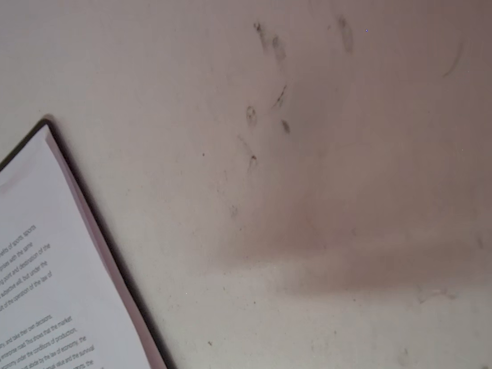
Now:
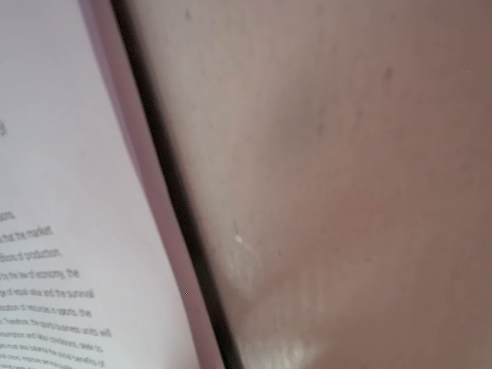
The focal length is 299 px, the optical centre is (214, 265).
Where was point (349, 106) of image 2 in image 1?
[321, 340]
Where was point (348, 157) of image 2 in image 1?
[323, 358]
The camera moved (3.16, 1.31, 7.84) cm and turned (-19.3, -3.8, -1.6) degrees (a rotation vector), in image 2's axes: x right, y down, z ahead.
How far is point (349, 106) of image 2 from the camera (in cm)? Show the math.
Same point in image 1: (321, 340)
Lens distortion: small, but non-square pixels can throw off triangulation
Estimated depth ~ 5.0 cm
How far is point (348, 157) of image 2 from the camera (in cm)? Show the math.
Same point in image 1: (323, 358)
Lens distortion: small, but non-square pixels can throw off triangulation
Estimated depth ~ 5.4 cm
